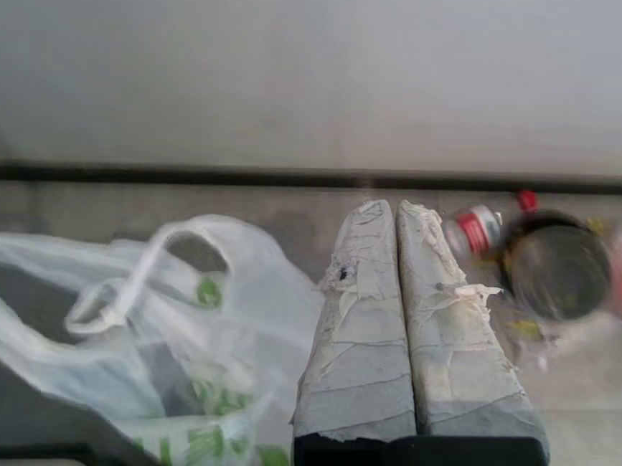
| viewer distance to the surface at (280, 221) | 769 mm |
| estimated 3D distance, the surface at (120, 109) to the surface at (280, 221) | 279 mm |
| camera range to the surface at (469, 186) | 764 mm |
| farther-by the surface at (303, 251) vs the surface at (232, 286) | 336 mm |
| Euclidean the surface at (202, 213)–the surface at (318, 236) | 195 mm |
